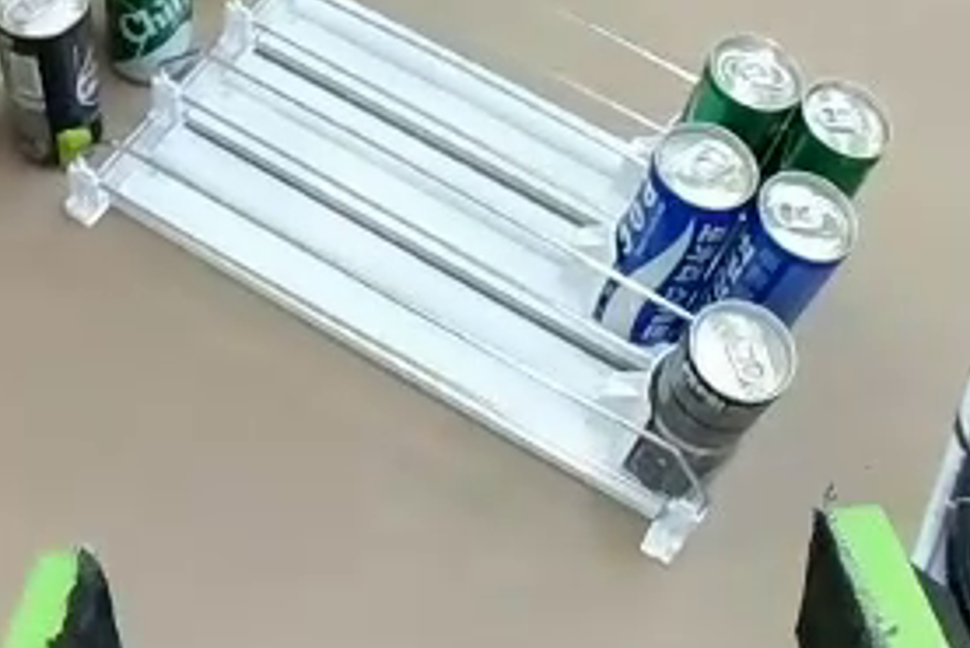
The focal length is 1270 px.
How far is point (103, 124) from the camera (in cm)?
72.7
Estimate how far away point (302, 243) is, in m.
0.70
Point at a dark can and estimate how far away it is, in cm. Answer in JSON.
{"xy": [730, 366], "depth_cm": 54.7}
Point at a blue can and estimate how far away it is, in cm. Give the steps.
Location: (684, 218)
Opposite edges: (623, 214), (727, 255)
Size in the image = √((727 - 623)² + (255 - 214)²) = 112 px
Actual size ≈ 5.6 cm
Distance = focal length × actual size / size in the image = 1270 × 5.6 / 112 = 63.5 cm
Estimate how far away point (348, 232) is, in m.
0.71
